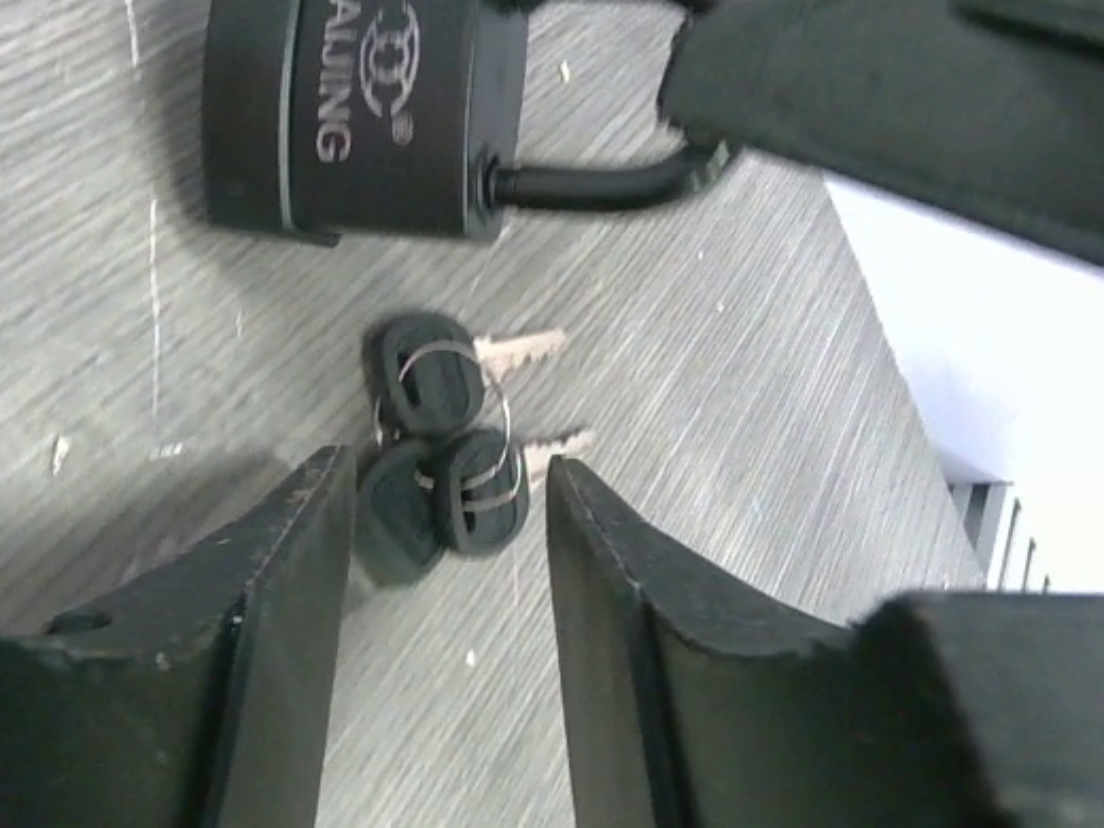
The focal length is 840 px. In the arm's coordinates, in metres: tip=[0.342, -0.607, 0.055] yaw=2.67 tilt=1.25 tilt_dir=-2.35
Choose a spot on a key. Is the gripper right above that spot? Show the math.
Key: pixel (480, 516)
Spot straight below the gripper: (385, 476)
Gap right in the image: about 0.022 m
Gap up in the image: about -0.007 m
Image right, in the arm's axes = (cos(yaw), sin(yaw)) = (cos(2.67), sin(2.67)) = (-0.891, 0.454)
Image up, in the arm's axes = (-sin(yaw), cos(yaw)) = (-0.454, -0.891)
Move = gap right * image right + gap up * image up = 0.022 * (-0.891, 0.454) + (-0.007) * (-0.454, -0.891) = (-0.016, 0.016) m
New position = tip + move = (0.342, -0.607) + (-0.016, 0.016) = (0.326, -0.591) m
Length of the move = sqrt((-0.016)^2 + 0.016^2) = 0.023 m
Lined up (within 0.02 m)? 0.023 >= 0.02, so no
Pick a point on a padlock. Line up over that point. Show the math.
Padlock: pixel (366, 45)
Spot straight below the gripper: (385, 476)
Gap right in the image: about -0.036 m
Gap up in the image: about 0.058 m
Image right, in the arm's axes = (cos(yaw), sin(yaw)) = (cos(2.67), sin(2.67)) = (-0.891, 0.454)
Image up, in the arm's axes = (-sin(yaw), cos(yaw)) = (-0.454, -0.891)
Move = gap right * image right + gap up * image up = -0.036 * (-0.891, 0.454) + 0.058 * (-0.454, -0.891) = (0.006, -0.068) m
New position = tip + move = (0.342, -0.607) + (0.006, -0.068) = (0.348, -0.675) m
Length of the move = sqrt(0.006^2 + (-0.068)^2) = 0.068 m
Lined up before the move (within 0.02 m)? 0.068 >= 0.02, so no
